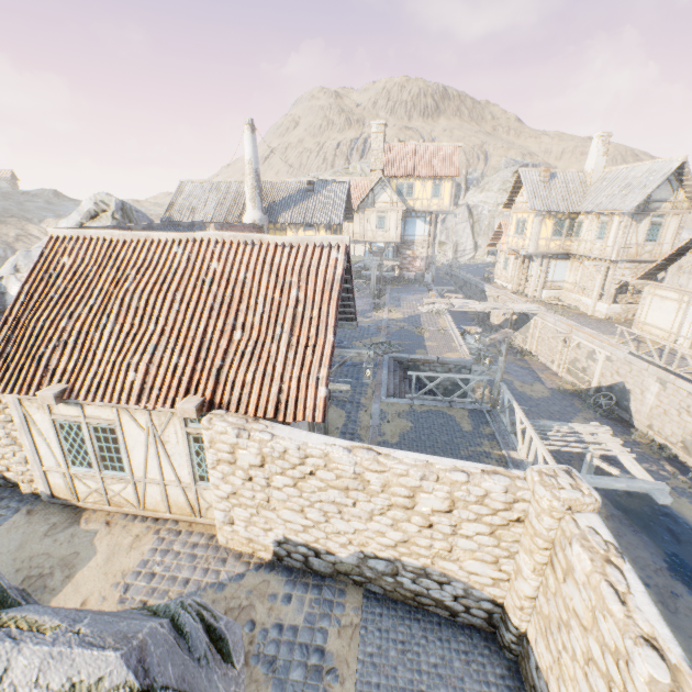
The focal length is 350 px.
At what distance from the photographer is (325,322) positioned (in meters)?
7.31

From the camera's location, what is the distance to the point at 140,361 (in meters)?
7.30

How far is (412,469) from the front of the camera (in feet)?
17.7

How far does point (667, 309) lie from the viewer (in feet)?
65.4

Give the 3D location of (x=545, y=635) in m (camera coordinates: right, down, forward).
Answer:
(2.68, 3.89, 4.74)

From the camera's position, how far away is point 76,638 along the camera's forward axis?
10.2 ft

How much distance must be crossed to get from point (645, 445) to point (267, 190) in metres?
27.7

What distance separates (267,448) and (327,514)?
1599 millimetres

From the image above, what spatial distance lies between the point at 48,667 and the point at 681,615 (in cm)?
1386

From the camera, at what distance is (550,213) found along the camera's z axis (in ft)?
85.7

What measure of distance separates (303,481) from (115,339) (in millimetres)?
5101

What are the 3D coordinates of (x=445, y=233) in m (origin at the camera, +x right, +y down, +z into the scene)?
(19.33, -21.95, 68.50)

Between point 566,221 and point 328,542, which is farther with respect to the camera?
point 566,221

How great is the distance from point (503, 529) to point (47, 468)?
373 inches

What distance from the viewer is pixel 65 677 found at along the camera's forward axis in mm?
2868

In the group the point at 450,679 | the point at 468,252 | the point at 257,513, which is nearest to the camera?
the point at 450,679

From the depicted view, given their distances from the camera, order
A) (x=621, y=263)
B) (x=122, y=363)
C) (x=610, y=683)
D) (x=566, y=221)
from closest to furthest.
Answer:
(x=610, y=683) → (x=122, y=363) → (x=621, y=263) → (x=566, y=221)

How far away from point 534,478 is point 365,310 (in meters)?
21.2

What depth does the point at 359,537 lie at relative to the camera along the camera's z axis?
6205 mm

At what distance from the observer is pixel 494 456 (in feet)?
33.8

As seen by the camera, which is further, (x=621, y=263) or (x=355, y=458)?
(x=621, y=263)

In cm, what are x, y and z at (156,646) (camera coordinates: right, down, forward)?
(-176, 278, 325)

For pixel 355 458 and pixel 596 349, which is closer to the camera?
pixel 355 458
